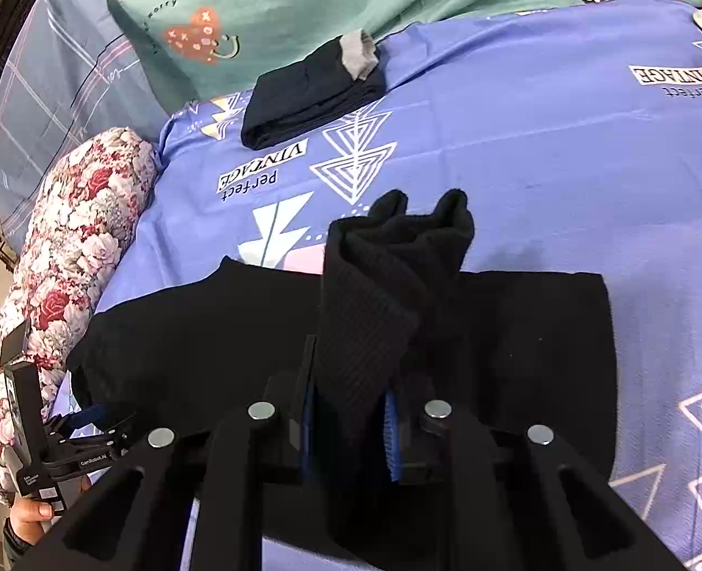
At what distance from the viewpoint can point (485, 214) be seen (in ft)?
0.853

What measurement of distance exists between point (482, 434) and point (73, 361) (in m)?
0.546

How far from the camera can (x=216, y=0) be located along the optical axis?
40.9 cm

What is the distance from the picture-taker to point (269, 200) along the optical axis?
40.6 cm

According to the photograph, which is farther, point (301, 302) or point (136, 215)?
point (136, 215)

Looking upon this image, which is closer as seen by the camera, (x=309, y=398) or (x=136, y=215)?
(x=309, y=398)

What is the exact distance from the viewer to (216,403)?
0.267 metres

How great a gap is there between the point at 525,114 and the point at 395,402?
33.5cm

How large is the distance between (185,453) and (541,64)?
1.541 ft

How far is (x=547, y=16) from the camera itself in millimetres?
294

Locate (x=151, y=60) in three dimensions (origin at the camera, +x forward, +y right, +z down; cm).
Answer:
(52.2, -44.3, -48.3)

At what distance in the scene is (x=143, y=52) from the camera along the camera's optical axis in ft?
1.619

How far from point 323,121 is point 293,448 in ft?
1.457

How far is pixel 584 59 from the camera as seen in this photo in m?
0.271

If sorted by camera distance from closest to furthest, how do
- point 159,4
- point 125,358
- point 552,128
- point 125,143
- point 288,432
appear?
1. point 288,432
2. point 552,128
3. point 125,358
4. point 159,4
5. point 125,143

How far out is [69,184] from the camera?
54.1 cm

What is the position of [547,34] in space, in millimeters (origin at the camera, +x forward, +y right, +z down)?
(304, 269, -334)
